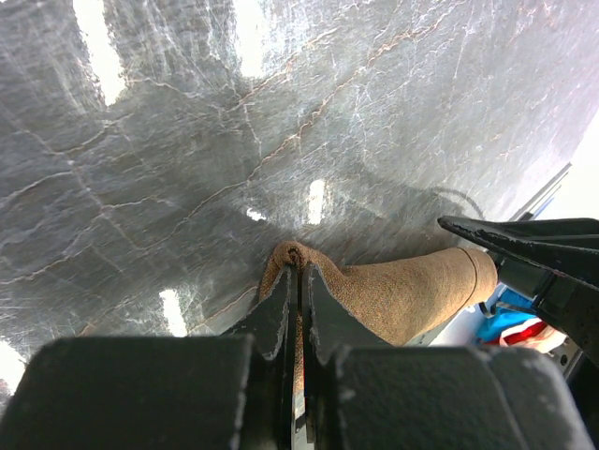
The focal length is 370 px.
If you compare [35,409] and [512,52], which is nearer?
[35,409]

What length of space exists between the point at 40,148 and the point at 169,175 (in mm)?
30

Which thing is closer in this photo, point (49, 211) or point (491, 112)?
point (49, 211)

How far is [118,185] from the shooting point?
0.09 m

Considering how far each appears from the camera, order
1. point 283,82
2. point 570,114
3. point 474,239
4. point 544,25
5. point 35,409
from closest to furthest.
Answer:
point 35,409 < point 283,82 < point 474,239 < point 544,25 < point 570,114

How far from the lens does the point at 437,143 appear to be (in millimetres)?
209

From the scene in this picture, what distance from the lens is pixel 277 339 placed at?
7.6 centimetres

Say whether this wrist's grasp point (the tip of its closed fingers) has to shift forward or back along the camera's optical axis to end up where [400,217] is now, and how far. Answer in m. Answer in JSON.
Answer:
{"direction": "forward", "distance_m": 0.073}

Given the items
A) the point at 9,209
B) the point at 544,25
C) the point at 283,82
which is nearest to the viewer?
the point at 9,209

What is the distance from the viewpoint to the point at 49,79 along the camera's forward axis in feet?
0.23

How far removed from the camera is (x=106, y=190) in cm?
8.8

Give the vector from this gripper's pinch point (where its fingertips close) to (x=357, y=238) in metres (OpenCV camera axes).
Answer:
(0.030, -0.012, 0.046)

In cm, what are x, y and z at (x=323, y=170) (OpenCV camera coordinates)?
(0.7, -2.2, 14.5)

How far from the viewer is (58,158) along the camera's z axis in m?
0.08

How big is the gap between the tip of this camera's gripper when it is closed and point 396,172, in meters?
0.08

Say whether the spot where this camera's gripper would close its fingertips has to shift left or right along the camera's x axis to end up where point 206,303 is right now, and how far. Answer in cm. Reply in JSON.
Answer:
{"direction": "left", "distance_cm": 3.4}

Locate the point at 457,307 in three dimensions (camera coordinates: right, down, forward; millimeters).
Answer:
(102, 54, 244)

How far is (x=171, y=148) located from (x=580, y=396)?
0.22 meters

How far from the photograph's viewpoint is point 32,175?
0.07 metres

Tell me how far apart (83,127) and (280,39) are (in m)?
0.06

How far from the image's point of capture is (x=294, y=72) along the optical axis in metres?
0.11

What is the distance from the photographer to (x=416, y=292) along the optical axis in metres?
0.20

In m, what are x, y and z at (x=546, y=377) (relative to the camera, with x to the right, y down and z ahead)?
(0.021, 0.013, 0.031)

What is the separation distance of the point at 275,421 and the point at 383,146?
0.444 feet

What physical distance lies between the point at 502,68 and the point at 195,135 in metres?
0.21

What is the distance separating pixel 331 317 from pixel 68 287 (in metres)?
0.07
